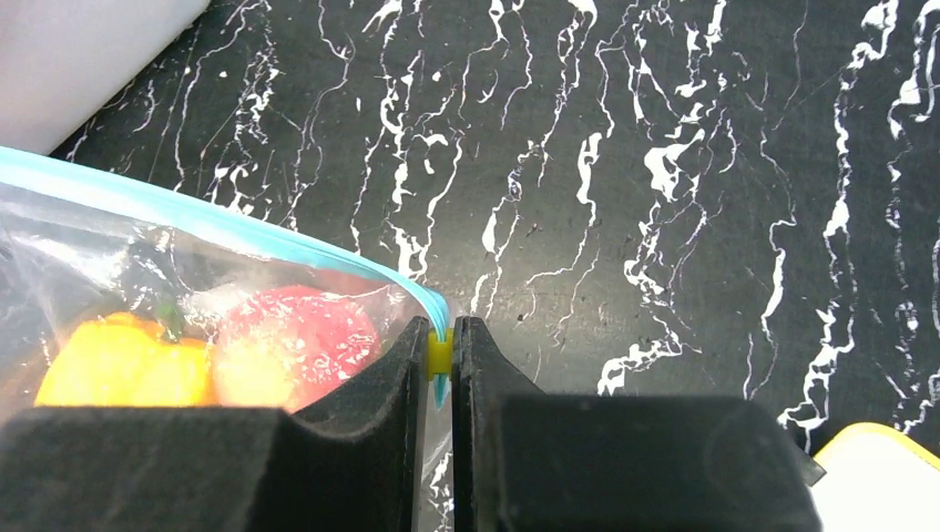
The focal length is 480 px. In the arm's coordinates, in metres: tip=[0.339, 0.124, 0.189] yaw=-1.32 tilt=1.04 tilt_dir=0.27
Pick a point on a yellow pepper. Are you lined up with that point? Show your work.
Yellow pepper: at (119, 368)
Where the gripper would land, going straight down: (464, 339)
Offset right in the image ~ -0.107 m
Offset up in the image ~ -0.013 m
Image right, in the arm's axes = (cos(yaw), sin(yaw)) = (cos(-1.32), sin(-1.32)) = (0.248, -0.969)
Image up, in the arm's axes = (-sin(yaw), cos(yaw)) = (0.969, 0.248)
Move = offset right * image right + offset up * image up = -0.107 * (0.248, -0.969) + (-0.013) * (0.969, 0.248) = (-0.039, 0.100) m
New position = tip + move = (0.339, 0.124) + (-0.039, 0.100) = (0.300, 0.224) m
Length of the move = sqrt((-0.039)**2 + 0.100**2) = 0.107 m
Lined up (within 0.02 m)? 0.107 >= 0.02, so no
